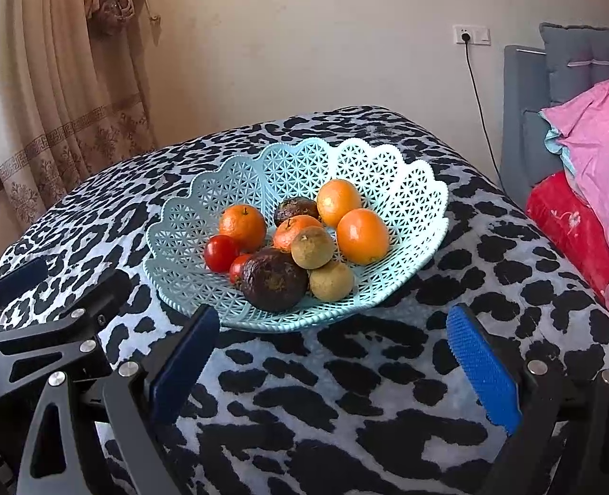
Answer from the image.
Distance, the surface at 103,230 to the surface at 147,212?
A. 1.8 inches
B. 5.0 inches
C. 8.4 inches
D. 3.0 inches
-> D
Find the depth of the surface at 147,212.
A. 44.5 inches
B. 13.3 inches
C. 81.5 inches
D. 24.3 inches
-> B
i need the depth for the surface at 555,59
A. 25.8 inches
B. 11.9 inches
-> A
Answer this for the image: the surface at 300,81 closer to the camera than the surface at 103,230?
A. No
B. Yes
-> A
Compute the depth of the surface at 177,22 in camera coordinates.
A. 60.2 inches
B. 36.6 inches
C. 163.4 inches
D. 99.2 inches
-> B
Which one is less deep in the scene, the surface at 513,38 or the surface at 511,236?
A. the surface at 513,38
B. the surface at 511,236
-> B
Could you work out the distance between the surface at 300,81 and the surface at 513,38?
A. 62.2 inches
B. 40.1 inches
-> B
